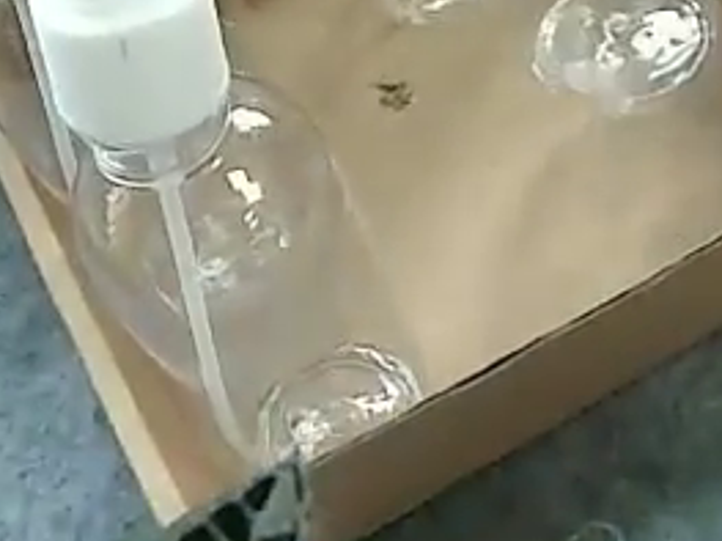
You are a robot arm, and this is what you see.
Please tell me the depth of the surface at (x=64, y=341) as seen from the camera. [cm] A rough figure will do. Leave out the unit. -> 28
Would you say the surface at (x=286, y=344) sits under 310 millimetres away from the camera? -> Yes
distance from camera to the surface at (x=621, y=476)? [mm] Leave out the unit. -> 232
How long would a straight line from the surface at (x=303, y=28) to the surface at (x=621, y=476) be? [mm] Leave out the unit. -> 140
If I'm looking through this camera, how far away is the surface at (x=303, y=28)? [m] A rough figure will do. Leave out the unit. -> 0.31
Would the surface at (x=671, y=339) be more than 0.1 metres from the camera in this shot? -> Yes
